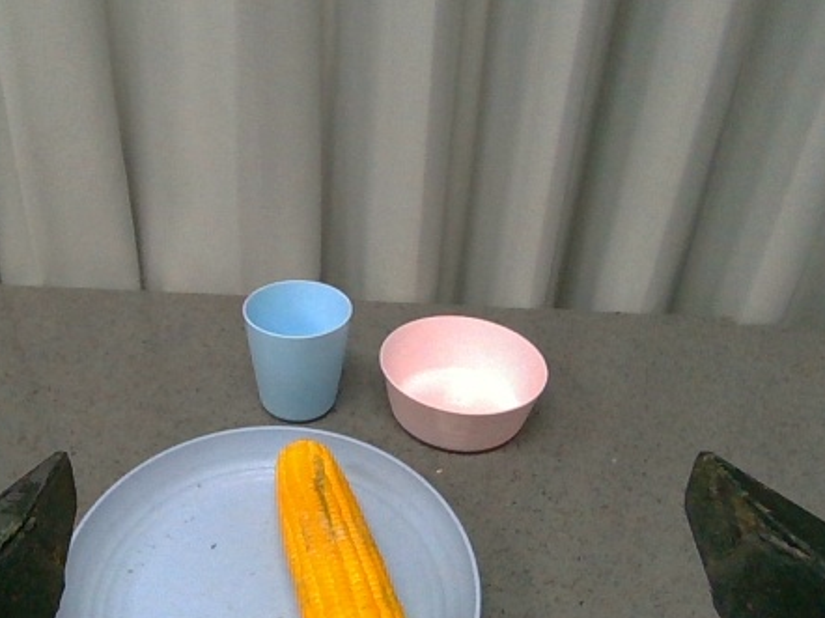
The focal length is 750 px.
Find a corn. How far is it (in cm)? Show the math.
Pixel: (342, 566)
Endpoints: (293, 583), (381, 556)
Size in the image = √((381 - 293)² + (583 - 556)²) = 92 px
True size ≈ 4.7 cm
Distance from the camera = focal length · true size / size in the image = 750 · 4.7 / 92 = 38.3 cm
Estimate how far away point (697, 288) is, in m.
0.714
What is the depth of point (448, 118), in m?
0.629
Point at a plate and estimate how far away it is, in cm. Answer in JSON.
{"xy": [174, 594], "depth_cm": 41.5}
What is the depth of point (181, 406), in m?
0.570
